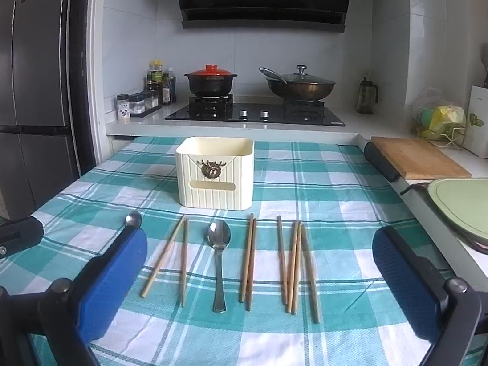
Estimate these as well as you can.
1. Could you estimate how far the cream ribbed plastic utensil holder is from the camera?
544 mm
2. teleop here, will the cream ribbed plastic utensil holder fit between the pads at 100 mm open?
no
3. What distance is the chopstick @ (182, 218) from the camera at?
531 mm
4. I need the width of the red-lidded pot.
204 mm
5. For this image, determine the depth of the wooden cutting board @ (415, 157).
672 mm
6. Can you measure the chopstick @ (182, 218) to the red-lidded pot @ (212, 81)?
807 mm
